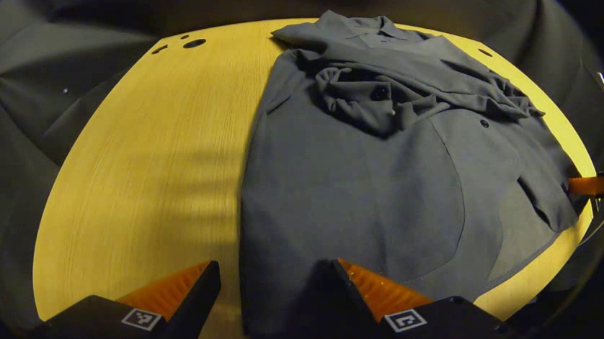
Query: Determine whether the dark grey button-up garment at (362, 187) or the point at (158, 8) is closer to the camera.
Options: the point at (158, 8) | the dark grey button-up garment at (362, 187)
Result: the dark grey button-up garment at (362, 187)
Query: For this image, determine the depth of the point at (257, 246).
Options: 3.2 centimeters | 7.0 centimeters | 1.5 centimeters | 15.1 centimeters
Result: 15.1 centimeters
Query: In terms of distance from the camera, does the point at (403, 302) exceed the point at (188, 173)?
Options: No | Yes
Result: No
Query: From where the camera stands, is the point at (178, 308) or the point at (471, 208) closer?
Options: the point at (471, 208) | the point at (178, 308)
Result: the point at (178, 308)
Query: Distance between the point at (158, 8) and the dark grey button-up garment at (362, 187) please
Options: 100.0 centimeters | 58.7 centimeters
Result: 58.7 centimeters
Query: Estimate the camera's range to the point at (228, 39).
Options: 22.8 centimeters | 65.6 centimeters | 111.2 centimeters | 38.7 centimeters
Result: 38.7 centimeters
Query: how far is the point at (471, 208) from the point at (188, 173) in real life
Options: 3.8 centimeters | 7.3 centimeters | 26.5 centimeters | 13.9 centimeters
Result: 26.5 centimeters
